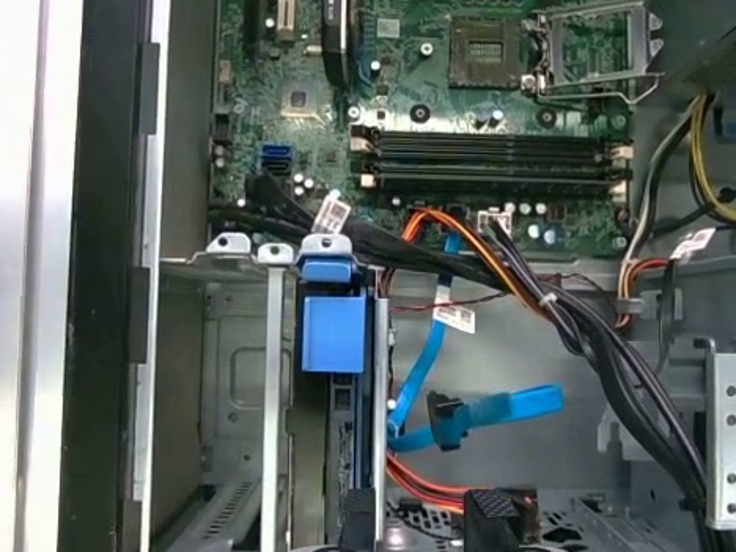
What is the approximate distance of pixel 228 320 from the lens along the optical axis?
1.214 feet

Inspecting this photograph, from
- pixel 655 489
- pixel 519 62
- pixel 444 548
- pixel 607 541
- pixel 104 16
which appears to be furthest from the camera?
pixel 519 62

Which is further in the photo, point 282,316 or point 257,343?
point 257,343

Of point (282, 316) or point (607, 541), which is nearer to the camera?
point (282, 316)

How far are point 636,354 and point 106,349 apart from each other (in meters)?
0.22

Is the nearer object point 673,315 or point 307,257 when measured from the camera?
point 307,257

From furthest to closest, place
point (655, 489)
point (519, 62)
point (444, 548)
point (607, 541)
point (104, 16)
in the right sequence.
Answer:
1. point (519, 62)
2. point (655, 489)
3. point (607, 541)
4. point (444, 548)
5. point (104, 16)

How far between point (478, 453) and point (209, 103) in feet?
0.85

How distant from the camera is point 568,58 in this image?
366 millimetres

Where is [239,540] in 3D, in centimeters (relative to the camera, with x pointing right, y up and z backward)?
(-5.3, -10.9, -25.7)

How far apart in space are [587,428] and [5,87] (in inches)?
16.22

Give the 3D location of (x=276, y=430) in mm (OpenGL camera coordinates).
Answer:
(-32, -54, -219)

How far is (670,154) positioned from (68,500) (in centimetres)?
35.5

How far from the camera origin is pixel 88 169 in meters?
0.20

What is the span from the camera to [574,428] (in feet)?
1.22

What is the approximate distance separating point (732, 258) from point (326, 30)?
20.7 centimetres

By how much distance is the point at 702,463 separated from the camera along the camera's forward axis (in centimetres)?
24.3

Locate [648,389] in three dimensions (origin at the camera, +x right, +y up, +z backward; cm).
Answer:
(12.4, -5.0, -27.1)

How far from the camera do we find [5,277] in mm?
379

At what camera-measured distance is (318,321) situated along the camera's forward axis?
21.8 cm

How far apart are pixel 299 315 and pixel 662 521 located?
0.764 feet

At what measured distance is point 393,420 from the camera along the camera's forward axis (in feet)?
0.95

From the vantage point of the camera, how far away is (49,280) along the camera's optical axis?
379 mm
